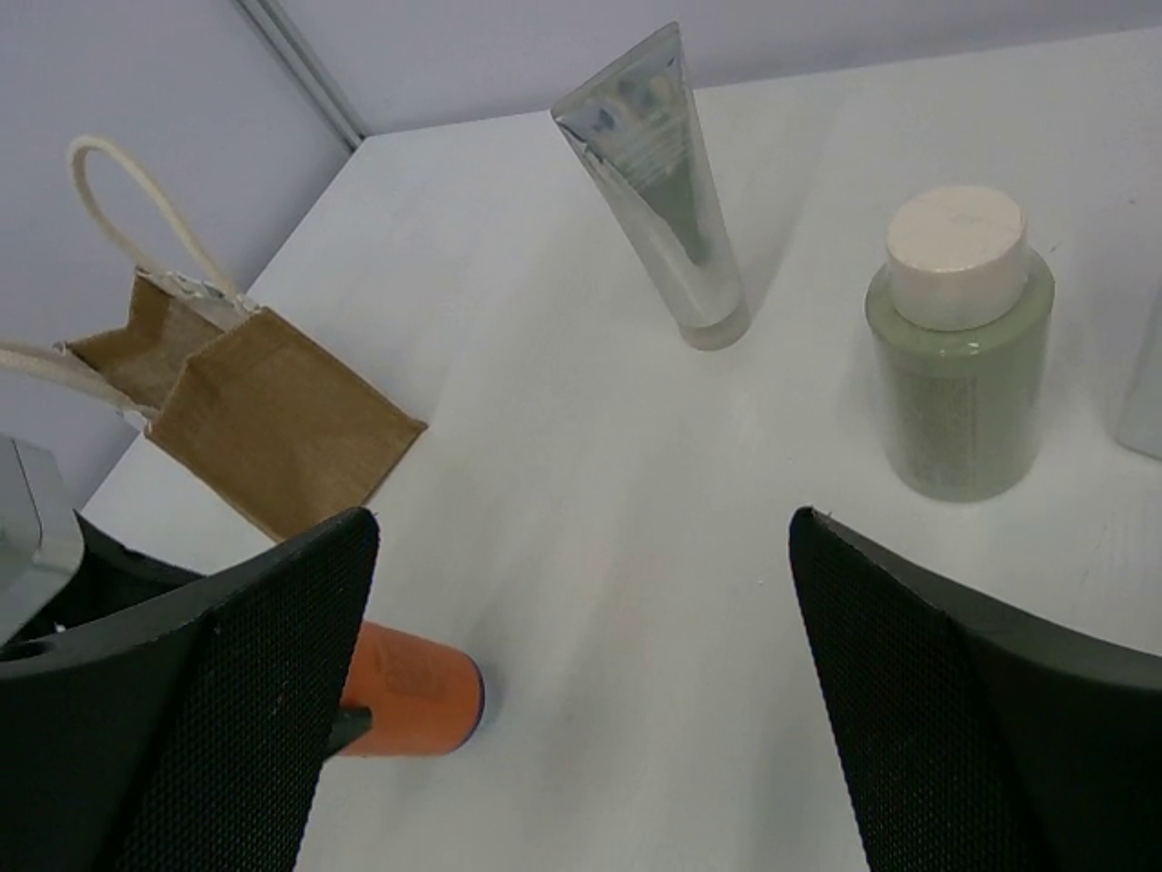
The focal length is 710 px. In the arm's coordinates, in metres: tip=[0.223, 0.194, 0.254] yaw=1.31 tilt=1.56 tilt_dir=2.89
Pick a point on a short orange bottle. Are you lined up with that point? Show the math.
Short orange bottle: pixel (403, 687)
Where the gripper would land if lowered straight down: (807, 772)
Offset right in the picture ≈ -0.159 m
Offset up in the picture ≈ 0.034 m
Picture right, in the arm's axes = (cos(yaw), sin(yaw)) = (cos(1.31), sin(1.31)) = (0.258, 0.966)
Picture up, in the arm's axes = (-sin(yaw), cos(yaw)) = (-0.966, 0.258)
Move = offset right × picture right + offset up × picture up = -0.159 × (0.258, 0.966) + 0.034 × (-0.966, 0.258) = (-0.074, -0.145) m
Goal = tip + move = (0.223, 0.194) + (-0.074, -0.145) = (0.149, 0.049) m
Distance to move = √((-0.074)² + (-0.145)²) = 0.163 m
Lined up (within 0.02 m)? 0.163 ≥ 0.02, so no
